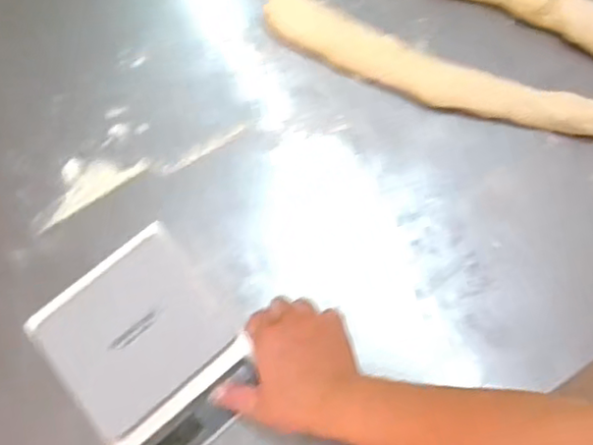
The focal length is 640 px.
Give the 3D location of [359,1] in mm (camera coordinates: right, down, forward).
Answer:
(70, -243, 693)

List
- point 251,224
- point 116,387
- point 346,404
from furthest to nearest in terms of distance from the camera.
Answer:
point 251,224, point 116,387, point 346,404

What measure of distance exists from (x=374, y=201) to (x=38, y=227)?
0.33 m

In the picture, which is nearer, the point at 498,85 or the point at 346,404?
the point at 346,404

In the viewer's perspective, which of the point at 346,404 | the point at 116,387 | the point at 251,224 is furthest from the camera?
the point at 251,224

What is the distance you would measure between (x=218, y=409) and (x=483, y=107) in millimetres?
382

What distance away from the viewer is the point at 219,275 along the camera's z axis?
24.31 inches

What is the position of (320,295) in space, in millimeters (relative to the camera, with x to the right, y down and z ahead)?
(23, 68, 613)

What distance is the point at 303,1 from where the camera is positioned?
66.6 cm

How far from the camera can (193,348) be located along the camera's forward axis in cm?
58.3

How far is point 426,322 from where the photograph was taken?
0.59 metres

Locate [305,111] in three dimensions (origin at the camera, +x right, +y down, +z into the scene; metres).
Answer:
(0.010, -0.115, 0.661)

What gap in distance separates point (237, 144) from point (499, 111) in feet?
0.87

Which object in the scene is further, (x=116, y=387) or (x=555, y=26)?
(x=555, y=26)

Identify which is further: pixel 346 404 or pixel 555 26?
pixel 555 26

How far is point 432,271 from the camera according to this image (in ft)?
2.00

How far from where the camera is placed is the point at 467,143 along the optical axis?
2.075 feet

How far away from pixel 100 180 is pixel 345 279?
0.26 meters

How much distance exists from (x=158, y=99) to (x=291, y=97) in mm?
139

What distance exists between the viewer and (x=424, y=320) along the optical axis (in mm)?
596

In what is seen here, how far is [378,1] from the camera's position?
0.69 meters

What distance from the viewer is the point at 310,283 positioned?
2.028ft

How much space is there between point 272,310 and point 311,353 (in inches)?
2.79
